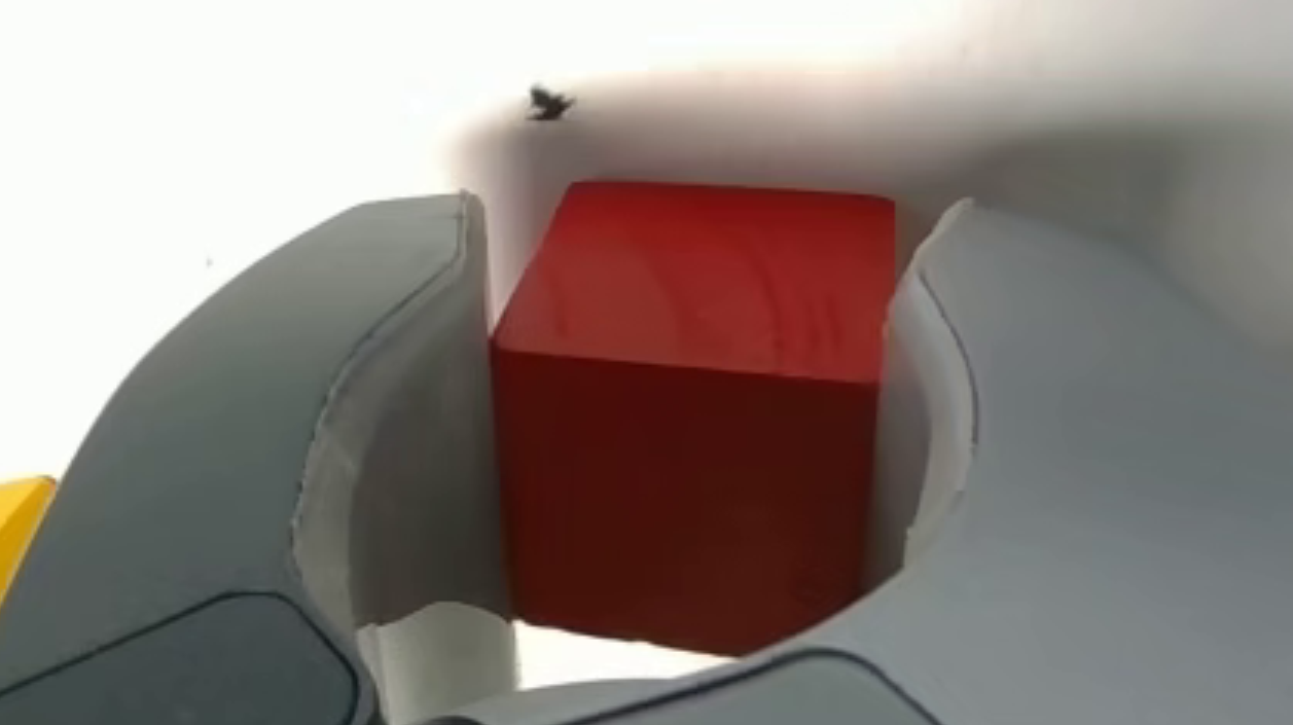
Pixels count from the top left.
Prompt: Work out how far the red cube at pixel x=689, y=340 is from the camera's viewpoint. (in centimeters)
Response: 11.6 centimeters

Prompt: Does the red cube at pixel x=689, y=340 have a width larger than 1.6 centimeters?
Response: yes

